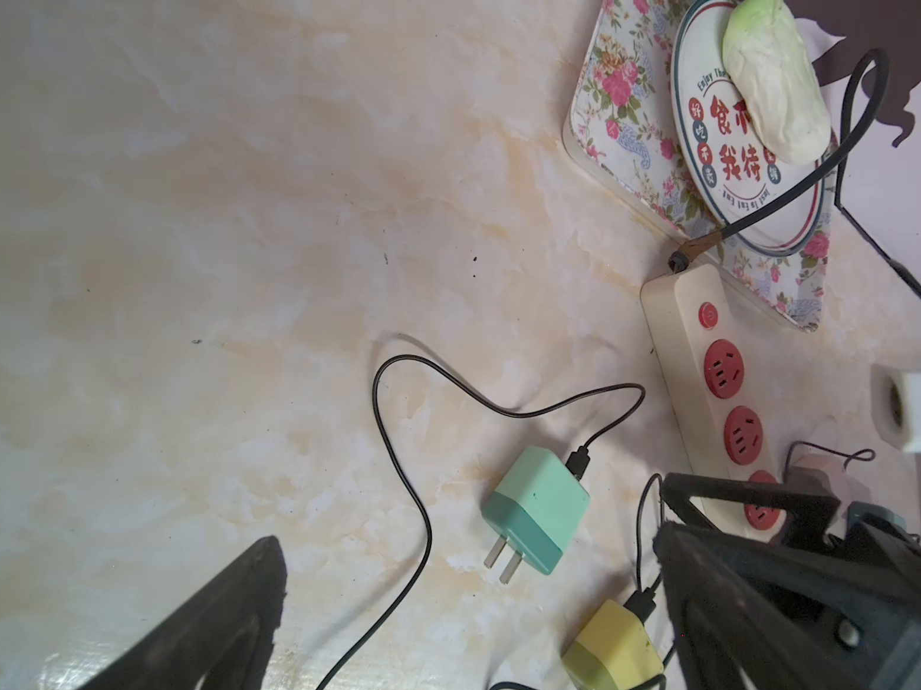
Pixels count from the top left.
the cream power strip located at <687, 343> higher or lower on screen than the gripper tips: higher
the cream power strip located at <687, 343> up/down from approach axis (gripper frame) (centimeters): down: 2.9
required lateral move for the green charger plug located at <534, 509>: right
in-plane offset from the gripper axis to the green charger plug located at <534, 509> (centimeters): right: 3.4; down: 7.1
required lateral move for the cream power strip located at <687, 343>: right
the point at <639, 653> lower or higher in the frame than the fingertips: lower
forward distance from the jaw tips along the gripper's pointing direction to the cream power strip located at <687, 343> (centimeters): 16.6
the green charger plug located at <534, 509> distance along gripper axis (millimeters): 78
